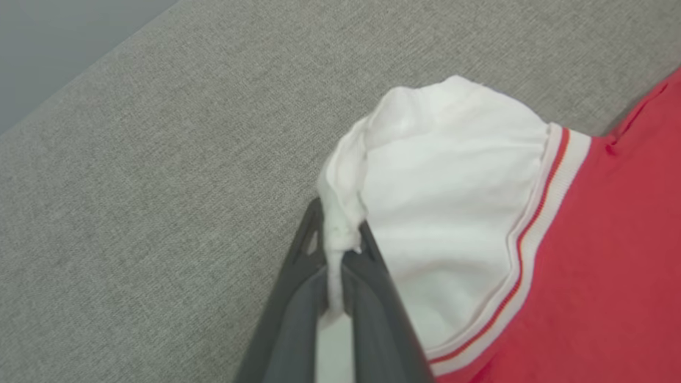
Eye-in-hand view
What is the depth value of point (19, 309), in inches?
6.5 in
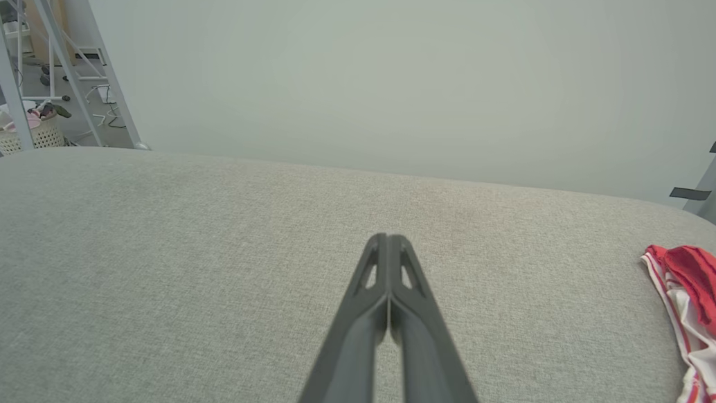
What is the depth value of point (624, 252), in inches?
12.8 in
